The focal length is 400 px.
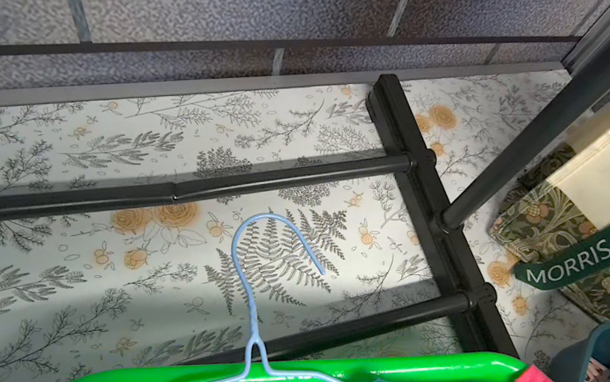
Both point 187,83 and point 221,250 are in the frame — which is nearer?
point 221,250

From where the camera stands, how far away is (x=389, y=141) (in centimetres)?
47.9

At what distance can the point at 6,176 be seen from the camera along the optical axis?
0.375 m

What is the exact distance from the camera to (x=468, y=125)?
0.550 meters

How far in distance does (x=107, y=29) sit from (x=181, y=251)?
22.4 cm

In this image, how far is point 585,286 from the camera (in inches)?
17.10

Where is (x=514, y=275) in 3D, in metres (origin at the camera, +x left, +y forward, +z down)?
(-0.241, 0.440, 0.092)

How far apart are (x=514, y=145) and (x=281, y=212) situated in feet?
0.730

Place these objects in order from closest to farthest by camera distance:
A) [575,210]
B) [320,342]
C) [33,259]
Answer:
1. [320,342]
2. [33,259]
3. [575,210]

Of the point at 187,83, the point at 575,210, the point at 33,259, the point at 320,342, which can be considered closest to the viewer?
the point at 320,342

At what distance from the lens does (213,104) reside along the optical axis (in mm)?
467

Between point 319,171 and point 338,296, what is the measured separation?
0.394 ft

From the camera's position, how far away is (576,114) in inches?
10.90

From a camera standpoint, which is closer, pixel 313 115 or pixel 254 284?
pixel 254 284

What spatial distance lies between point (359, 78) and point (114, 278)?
1.259 ft

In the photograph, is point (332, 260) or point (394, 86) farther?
point (394, 86)

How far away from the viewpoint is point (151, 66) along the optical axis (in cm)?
47.8

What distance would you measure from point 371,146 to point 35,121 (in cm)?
34.7

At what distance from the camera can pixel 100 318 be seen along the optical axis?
330 millimetres

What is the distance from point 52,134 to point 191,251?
170 millimetres

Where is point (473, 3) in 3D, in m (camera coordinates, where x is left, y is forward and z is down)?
(-0.229, 0.559, -0.233)

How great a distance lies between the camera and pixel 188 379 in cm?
23.2

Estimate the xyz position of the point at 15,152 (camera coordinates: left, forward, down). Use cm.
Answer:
(26.0, 38.8, -3.0)
